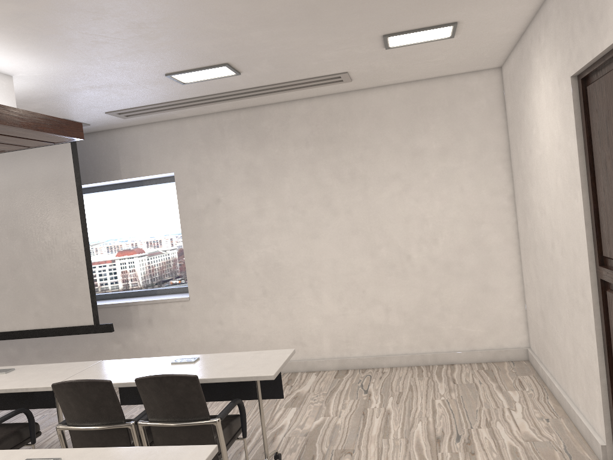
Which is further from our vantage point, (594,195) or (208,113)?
(208,113)

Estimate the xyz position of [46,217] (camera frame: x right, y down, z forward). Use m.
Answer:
(-2.76, -0.14, 5.63)

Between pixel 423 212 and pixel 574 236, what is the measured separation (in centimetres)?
214

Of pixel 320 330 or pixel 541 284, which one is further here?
pixel 320 330

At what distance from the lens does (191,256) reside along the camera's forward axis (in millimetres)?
6009

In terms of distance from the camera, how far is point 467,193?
17.6 ft

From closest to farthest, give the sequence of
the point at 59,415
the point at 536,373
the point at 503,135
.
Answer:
the point at 59,415
the point at 536,373
the point at 503,135

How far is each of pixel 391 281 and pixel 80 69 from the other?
11.5ft

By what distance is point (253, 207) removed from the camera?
583cm

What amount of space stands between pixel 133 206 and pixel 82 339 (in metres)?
1.71

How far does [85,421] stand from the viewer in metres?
3.07

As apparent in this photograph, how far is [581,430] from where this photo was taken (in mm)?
3618

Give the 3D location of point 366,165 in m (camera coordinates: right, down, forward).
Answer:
(0.62, -0.68, 5.56)

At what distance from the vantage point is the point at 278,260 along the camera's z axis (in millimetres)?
5810

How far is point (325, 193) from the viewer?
5663 mm

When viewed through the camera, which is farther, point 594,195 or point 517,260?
point 517,260

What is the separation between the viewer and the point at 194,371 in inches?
136

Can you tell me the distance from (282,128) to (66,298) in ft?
9.62

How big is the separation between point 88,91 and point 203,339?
117 inches

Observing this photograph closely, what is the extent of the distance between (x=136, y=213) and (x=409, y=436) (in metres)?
4.28

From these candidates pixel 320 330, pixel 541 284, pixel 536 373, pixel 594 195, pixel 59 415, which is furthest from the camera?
pixel 320 330

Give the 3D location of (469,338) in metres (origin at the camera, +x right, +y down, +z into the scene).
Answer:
(1.67, 1.11, 5.45)

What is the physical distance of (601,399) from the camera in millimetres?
3202
